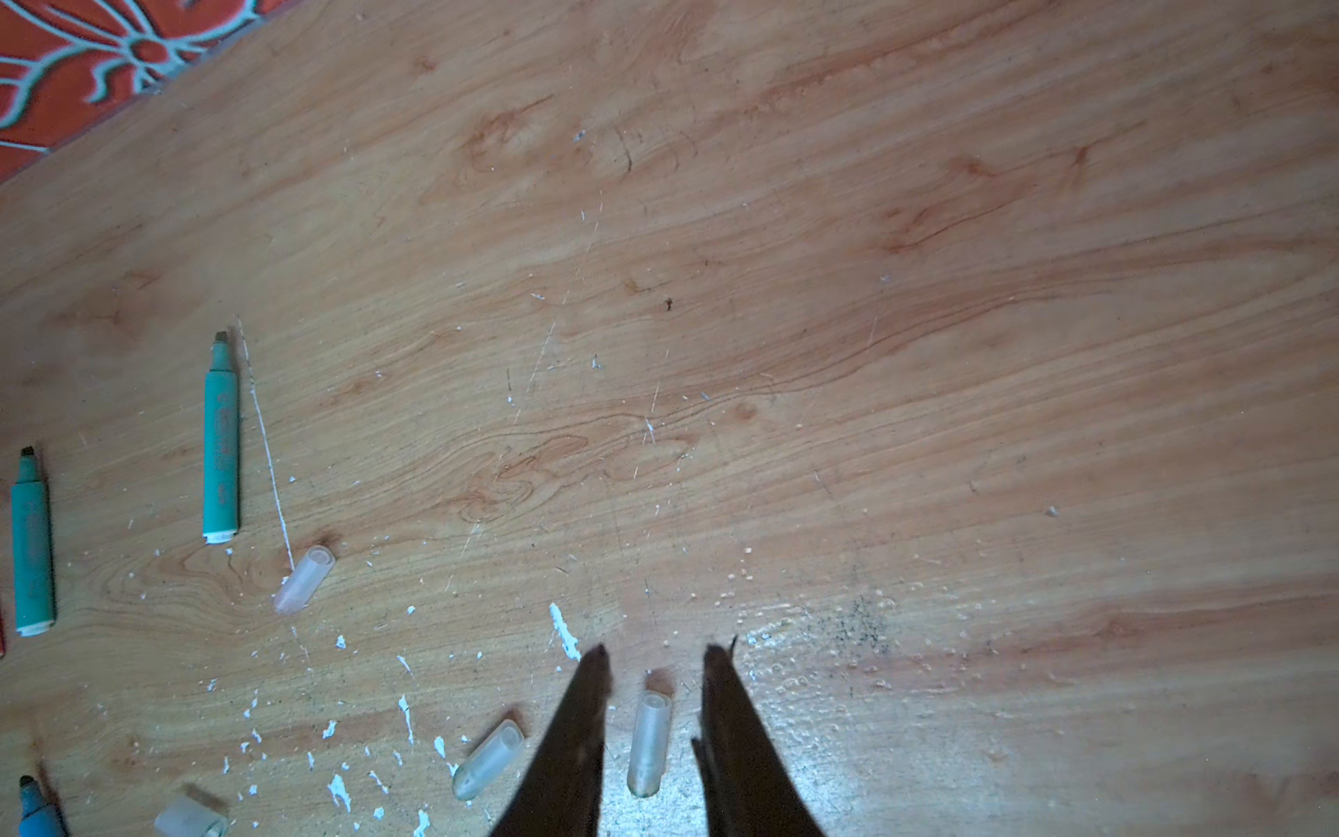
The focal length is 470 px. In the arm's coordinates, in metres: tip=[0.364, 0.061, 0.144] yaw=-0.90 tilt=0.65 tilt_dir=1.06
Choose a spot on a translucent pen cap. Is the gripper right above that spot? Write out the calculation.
Translucent pen cap: at (653, 707)
Where the gripper would land: (726, 558)
Error right in the image ≈ -0.032 m
Error up in the image ≈ -0.060 m
Image right, in the arm's axes = (cos(yaw), sin(yaw)) = (cos(-0.90), sin(-0.90)) = (0.622, -0.783)
Image up, in the arm's axes = (-sin(yaw), cos(yaw)) = (0.783, 0.622)
Move = error right × image right + error up × image up = -0.032 × (0.622, -0.783) + (-0.060) × (0.783, 0.622) = (-0.067, -0.012) m
Goal = tip + move = (0.364, 0.061) + (-0.067, -0.012) = (0.297, 0.049) m
Distance to move = √((-0.067)² + (-0.012)²) = 0.068 m
Lined up (within 0.02 m)? 0.068 ≥ 0.02, so no
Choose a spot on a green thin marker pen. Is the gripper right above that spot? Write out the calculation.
Green thin marker pen: at (220, 381)
Where the gripper would land: (726, 558)
Error right in the image ≈ -0.312 m
Error up in the image ≈ 0.091 m
Image right, in the arm's axes = (cos(yaw), sin(yaw)) = (cos(-0.90), sin(-0.90)) = (0.622, -0.783)
Image up, in the arm's axes = (-sin(yaw), cos(yaw)) = (0.783, 0.622)
Move = error right × image right + error up × image up = -0.312 × (0.622, -0.783) + 0.091 × (0.783, 0.622) = (-0.123, 0.301) m
Goal = tip + move = (0.364, 0.061) + (-0.123, 0.301) = (0.241, 0.362) m
Distance to move = √((-0.123)² + 0.301²) = 0.325 m
Lined up (within 0.02 m)? 0.325 ≥ 0.02, so no
